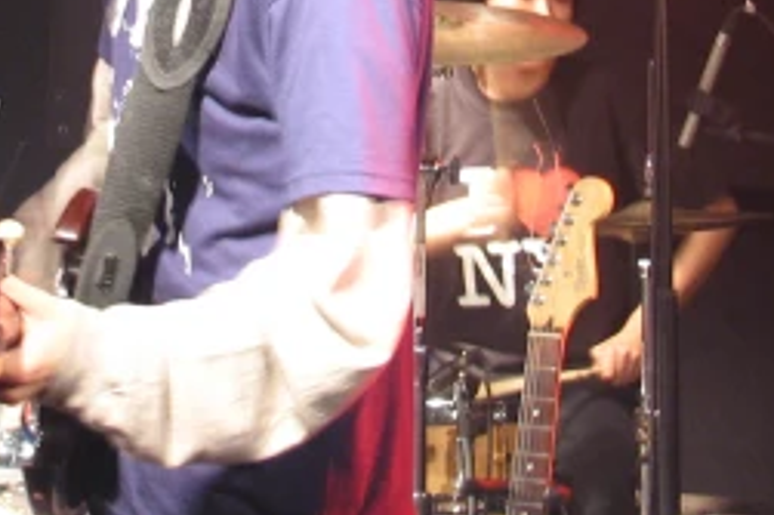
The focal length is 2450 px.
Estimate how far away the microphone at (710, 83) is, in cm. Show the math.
Opposite edges: (747, 0), (681, 148)
Actual span across the view ≈ 34.3 cm
Span in the image = √((747 - 681)² + (148 - 0)²) = 162 px
Distance from the camera = focal length · actual span / span in the image = 2450 · 34.3 / 162 = 518.7 cm
